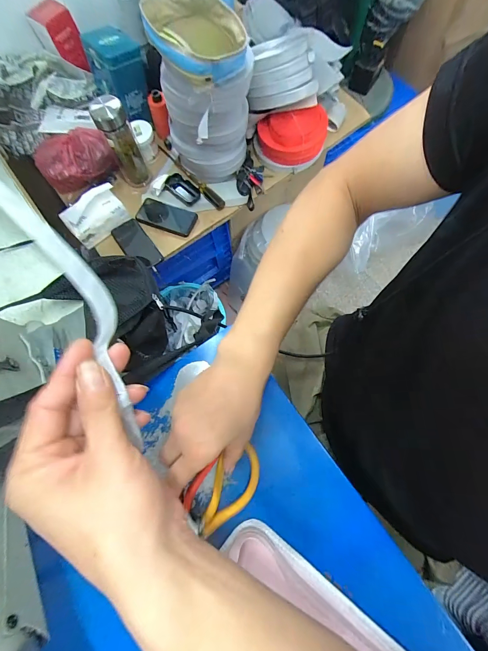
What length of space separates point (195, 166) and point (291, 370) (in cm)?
60.4

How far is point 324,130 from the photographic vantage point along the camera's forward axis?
0.77m

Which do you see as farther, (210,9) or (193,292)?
(193,292)

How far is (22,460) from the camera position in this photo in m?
0.17

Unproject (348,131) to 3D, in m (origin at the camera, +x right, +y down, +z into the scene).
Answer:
(0.302, -0.561, 0.852)

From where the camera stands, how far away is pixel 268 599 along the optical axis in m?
0.19

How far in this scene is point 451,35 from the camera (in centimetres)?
101.6

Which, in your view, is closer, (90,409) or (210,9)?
(90,409)

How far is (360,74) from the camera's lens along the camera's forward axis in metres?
1.00

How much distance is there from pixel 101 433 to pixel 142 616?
0.298 ft

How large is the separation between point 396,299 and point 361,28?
3.909 ft

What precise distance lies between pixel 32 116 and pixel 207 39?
0.57 metres

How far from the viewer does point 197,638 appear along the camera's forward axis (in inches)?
5.97

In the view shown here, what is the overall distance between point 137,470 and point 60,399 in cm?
6.7

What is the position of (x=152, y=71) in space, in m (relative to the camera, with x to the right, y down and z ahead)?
(-0.246, -0.682, 0.794)

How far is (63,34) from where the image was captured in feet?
2.54

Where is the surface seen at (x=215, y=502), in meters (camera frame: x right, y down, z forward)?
(-0.034, 0.205, 0.342)

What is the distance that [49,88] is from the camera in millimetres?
801

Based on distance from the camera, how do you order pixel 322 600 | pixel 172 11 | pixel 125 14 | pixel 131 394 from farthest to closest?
pixel 125 14 > pixel 172 11 > pixel 322 600 > pixel 131 394

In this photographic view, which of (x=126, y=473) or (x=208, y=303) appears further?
(x=208, y=303)

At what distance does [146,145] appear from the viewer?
2.668 feet

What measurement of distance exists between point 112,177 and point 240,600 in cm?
96.9

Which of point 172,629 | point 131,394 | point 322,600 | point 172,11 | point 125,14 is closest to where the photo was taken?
point 172,629
